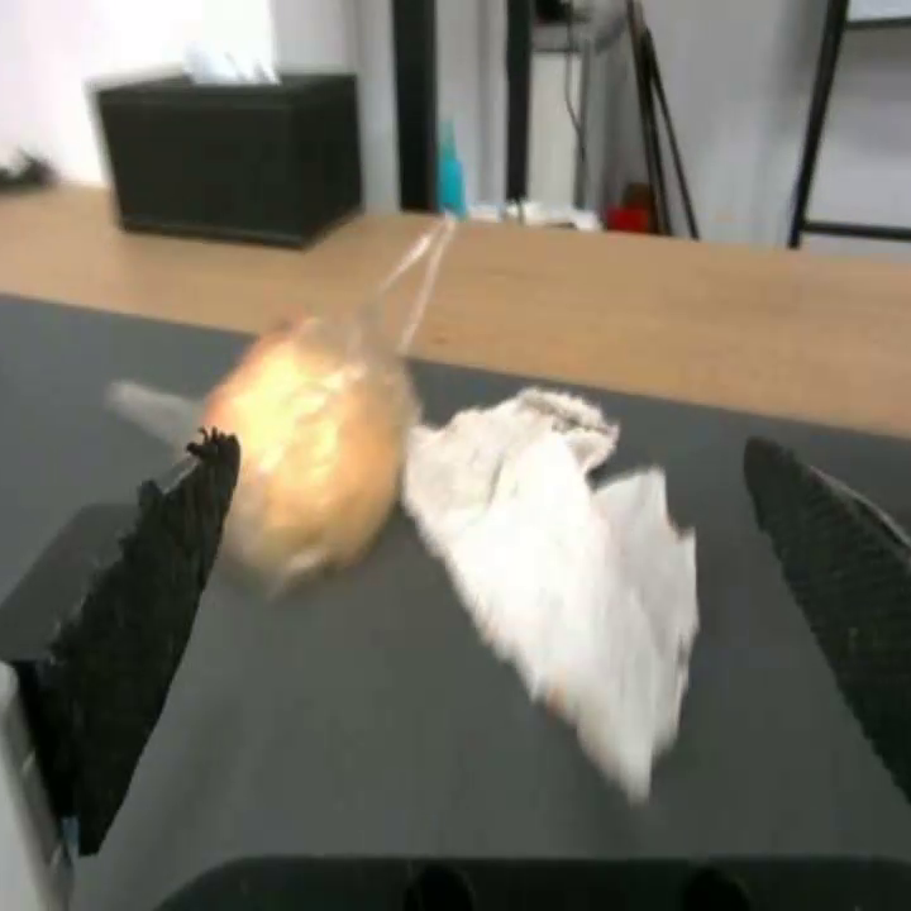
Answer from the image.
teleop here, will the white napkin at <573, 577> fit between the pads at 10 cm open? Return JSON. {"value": true}
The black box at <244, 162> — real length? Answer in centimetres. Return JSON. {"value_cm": 21.7}
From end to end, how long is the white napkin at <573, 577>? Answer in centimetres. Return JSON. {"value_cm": 14.5}
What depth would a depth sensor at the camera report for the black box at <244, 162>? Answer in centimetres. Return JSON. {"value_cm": 50.1}
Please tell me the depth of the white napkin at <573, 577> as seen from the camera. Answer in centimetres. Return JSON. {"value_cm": 21.6}
